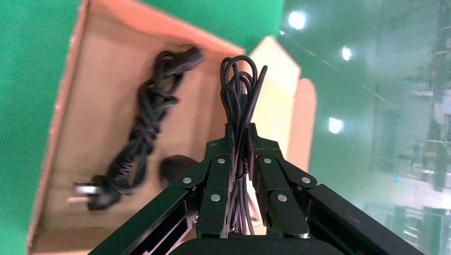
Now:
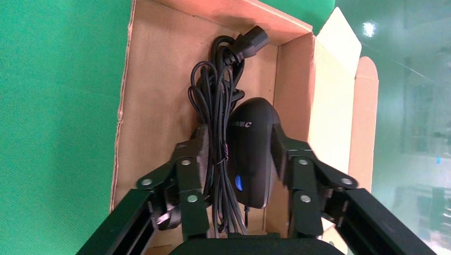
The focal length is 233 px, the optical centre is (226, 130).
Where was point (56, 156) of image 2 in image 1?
out of view
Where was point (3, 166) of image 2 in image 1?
out of view
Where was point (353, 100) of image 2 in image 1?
[292, 115]
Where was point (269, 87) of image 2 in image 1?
[209, 98]
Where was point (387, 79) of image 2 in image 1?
[327, 100]
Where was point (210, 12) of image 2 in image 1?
[155, 31]
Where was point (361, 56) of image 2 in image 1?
[301, 78]
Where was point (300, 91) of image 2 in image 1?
hidden
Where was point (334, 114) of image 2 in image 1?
[271, 126]
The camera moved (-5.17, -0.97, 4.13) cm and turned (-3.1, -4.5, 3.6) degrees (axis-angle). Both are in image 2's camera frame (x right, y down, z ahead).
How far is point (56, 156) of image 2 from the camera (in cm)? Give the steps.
In image 1: out of view, so can't triangulate
Depth by eye: about 16.4 cm
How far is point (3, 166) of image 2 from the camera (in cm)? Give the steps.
In image 1: out of view, so can't triangulate
Depth by eye: about 15.0 cm
